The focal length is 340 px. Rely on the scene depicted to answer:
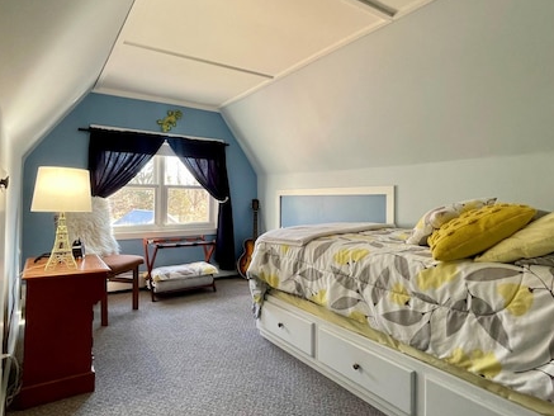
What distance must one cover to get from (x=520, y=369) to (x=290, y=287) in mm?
1390

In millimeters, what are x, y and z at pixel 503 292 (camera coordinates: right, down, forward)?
(899, 334, 1429)

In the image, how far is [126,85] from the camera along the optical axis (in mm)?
3674

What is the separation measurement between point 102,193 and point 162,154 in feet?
3.01

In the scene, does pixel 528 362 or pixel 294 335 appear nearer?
pixel 528 362

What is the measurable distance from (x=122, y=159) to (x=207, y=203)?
1.33m

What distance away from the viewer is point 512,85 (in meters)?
2.21

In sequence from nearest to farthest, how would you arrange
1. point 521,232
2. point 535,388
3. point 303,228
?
point 535,388 → point 521,232 → point 303,228

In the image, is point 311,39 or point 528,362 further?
point 311,39

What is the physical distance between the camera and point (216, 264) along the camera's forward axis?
188 inches

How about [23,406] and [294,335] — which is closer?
[23,406]

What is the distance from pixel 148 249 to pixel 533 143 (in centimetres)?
393

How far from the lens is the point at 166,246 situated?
4.02 m

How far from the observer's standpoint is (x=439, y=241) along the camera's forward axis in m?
1.67

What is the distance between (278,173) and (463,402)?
11.9ft

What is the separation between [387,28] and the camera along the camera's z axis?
235cm

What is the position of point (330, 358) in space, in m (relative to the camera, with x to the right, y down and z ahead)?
(0.32, 0.93, 2.16)

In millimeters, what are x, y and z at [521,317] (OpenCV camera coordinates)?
(918, 412, 1359)

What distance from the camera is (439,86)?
98.7 inches

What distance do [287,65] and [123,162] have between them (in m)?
2.23

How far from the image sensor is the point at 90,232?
350 cm

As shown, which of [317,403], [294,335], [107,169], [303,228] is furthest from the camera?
[107,169]

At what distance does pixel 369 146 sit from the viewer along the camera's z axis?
134 inches
